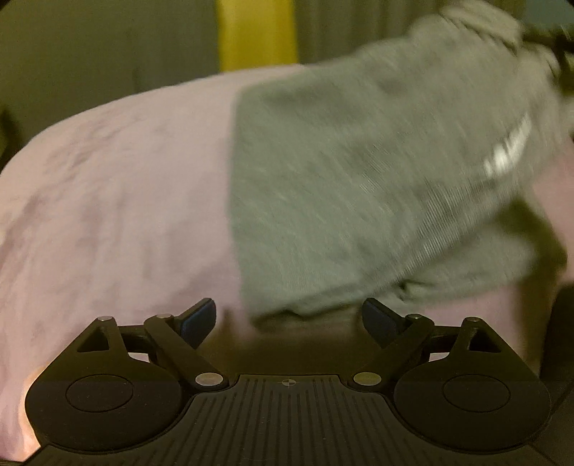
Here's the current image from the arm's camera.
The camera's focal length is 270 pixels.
In this image, is the point at (60, 219) over 21 inches away from the camera?
Answer:
no
Measure the straight-line distance from the point at (127, 274) to the point at (141, 201). No need to be exact. Write numbers in words.
Answer:
three inches
how far away is the point at (119, 111) from the point at (60, 219)
No need to be exact. Write numbers in words.
Answer:
nine inches
camera to the point at (127, 274) distance pls
No need to be exact. Write numbers in words.
Answer:
eight inches
